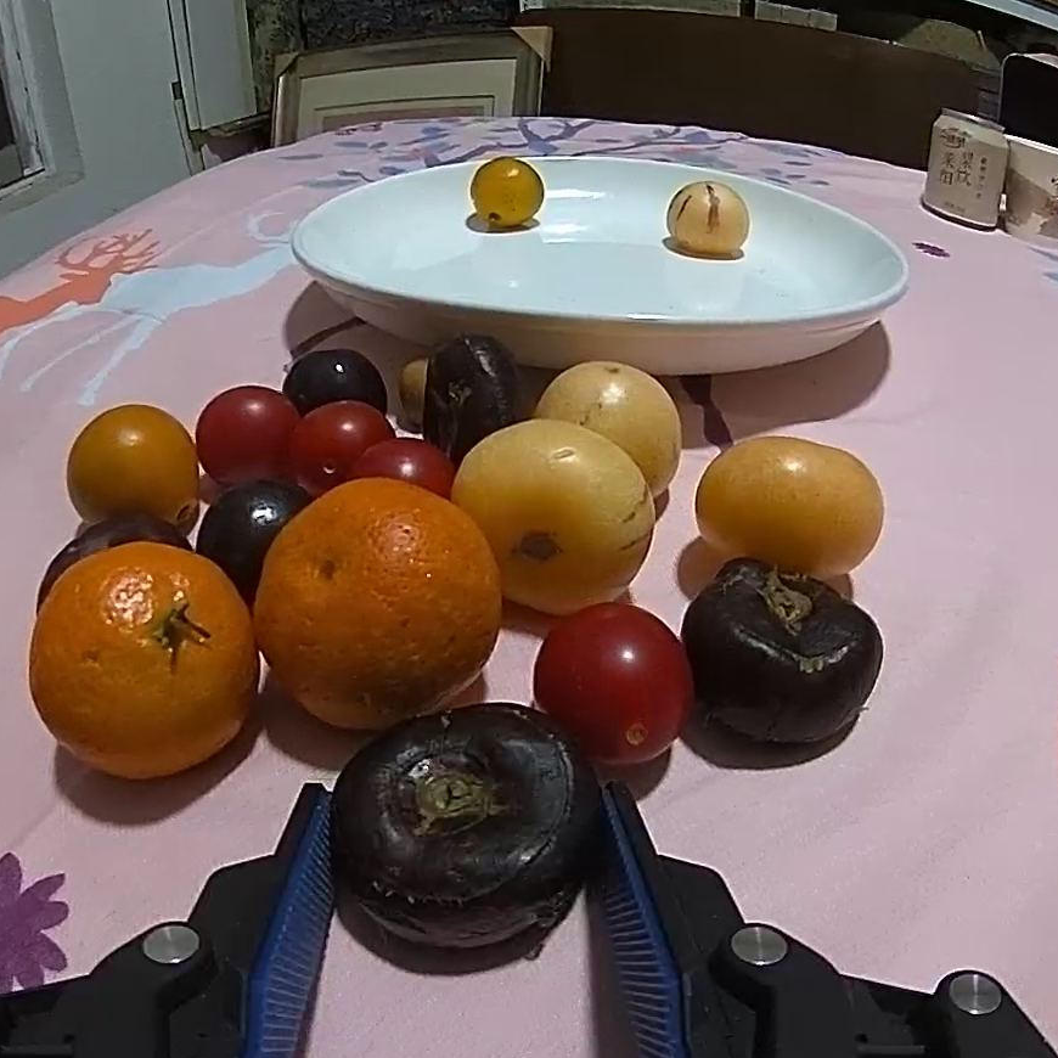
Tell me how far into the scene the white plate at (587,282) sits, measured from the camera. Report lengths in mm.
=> 290 mm
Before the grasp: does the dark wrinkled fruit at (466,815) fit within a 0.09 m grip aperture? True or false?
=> true
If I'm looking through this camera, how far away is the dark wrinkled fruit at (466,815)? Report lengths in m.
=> 0.108 m
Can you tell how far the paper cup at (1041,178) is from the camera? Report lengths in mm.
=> 372 mm
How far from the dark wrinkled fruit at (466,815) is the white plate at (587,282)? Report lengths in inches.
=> 10.0 in
